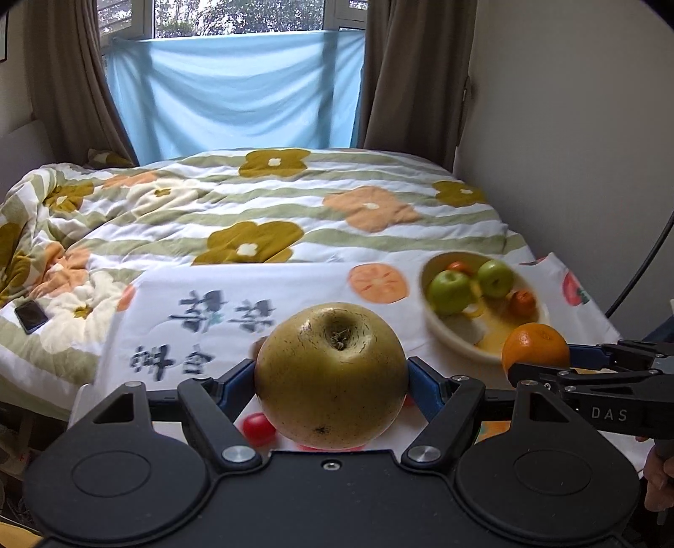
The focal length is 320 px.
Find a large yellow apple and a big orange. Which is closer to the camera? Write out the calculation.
Large yellow apple: at (331, 372), depth ≈ 11.1 cm
Big orange: at (532, 343), depth ≈ 18.6 cm
Depths: 11.1 < 18.6
Closer to the camera: large yellow apple
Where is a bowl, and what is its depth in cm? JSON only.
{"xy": [485, 324], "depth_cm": 37.1}
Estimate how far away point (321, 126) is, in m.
1.472
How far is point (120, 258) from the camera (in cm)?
72.3
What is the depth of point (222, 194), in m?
0.972
